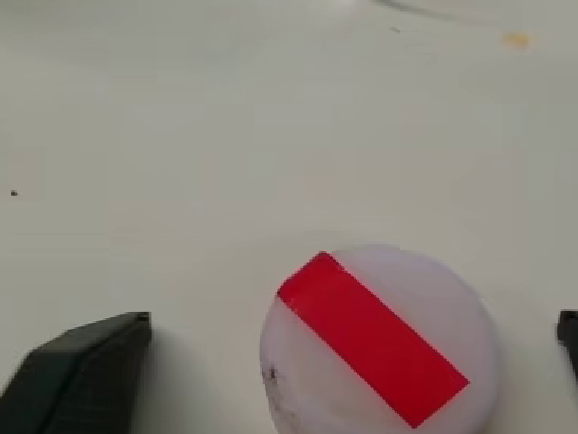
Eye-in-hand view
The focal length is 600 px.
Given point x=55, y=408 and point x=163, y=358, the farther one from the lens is point x=163, y=358.
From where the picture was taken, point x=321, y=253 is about 0.09 metres away.
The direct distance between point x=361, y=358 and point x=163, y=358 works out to 0.04 metres.
